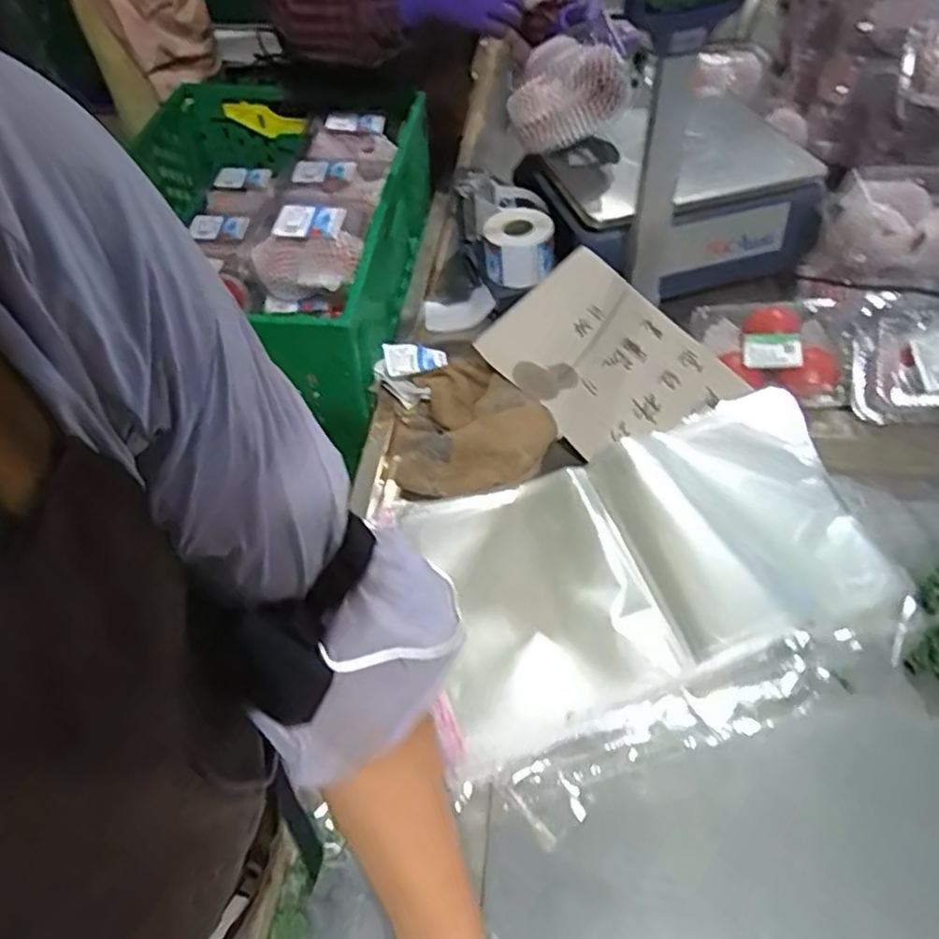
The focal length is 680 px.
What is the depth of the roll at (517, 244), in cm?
93.2
